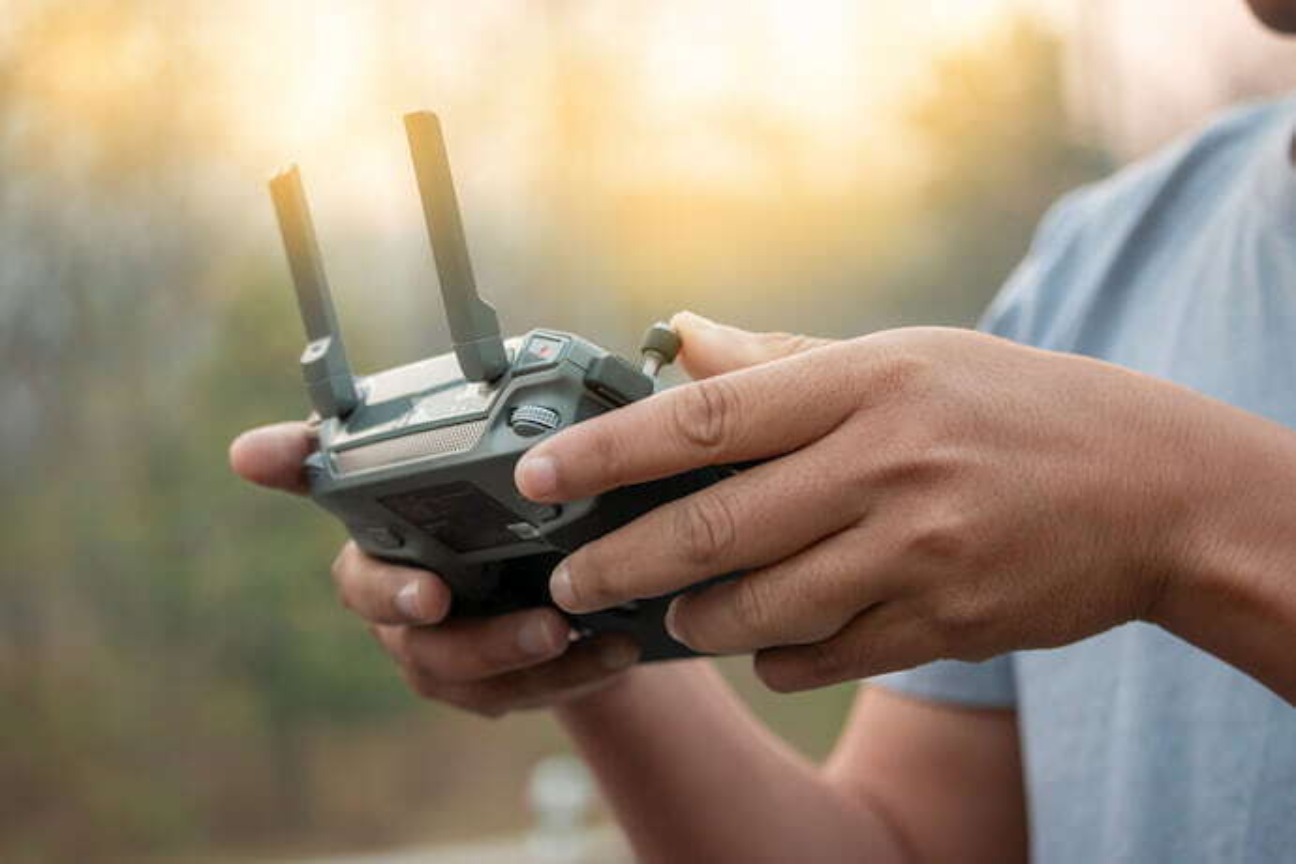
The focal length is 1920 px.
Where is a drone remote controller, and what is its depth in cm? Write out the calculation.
Location: (466, 429)
Opposite edges: (290, 169), (643, 658)
Span in the image = √((643 − 290)² + (658 − 169)²) = 603 px
Actual span ≈ 16.5 cm
Depth = focal length × actual span ÷ span in the image = 1920 × 16.5 ÷ 603 = 52.5 cm
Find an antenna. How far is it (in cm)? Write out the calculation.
Location: (453, 254)
Opposite edges: (416, 113), (487, 380)
Span in the image = √((487 − 416)² + (380 − 113)²) = 276 px
Actual span ≈ 7.3 cm
Depth = focal length × actual span ÷ span in the image = 1920 × 7.3 ÷ 276 = 50.8 cm
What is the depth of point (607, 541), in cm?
50.4
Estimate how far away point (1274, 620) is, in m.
0.492
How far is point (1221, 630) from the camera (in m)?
0.502
